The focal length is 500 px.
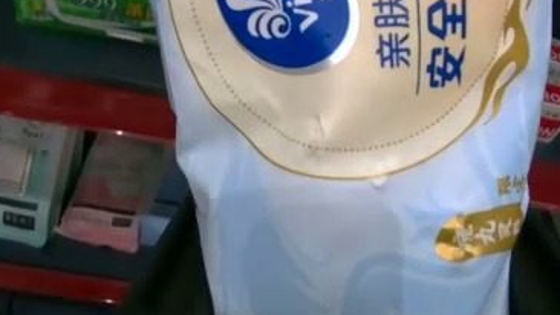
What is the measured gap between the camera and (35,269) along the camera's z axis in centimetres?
74.5

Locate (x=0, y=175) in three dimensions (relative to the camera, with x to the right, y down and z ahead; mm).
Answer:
(-400, 27, 739)

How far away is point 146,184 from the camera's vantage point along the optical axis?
2.607ft

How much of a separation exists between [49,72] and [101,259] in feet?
1.38

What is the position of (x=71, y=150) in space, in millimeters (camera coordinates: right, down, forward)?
(-312, -8, 769)

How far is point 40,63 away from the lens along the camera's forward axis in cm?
41.1

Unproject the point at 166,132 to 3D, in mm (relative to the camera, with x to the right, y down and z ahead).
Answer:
(-93, -19, 415)

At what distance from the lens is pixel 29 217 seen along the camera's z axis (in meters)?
0.74

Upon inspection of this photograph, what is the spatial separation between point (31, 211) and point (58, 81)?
407mm

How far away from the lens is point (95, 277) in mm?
748

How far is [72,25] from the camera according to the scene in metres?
0.42

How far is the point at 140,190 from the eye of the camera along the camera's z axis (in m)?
0.79

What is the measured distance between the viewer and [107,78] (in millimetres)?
410

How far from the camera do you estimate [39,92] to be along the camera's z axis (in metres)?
0.41
